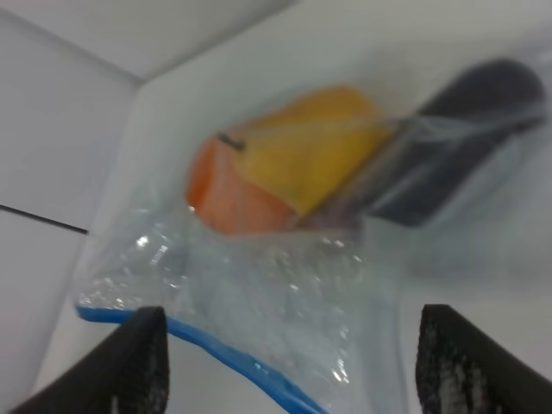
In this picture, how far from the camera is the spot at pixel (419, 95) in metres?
about 0.295 meters
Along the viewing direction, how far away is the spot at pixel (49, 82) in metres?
about 0.723 meters
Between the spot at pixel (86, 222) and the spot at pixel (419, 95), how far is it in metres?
about 0.612 meters
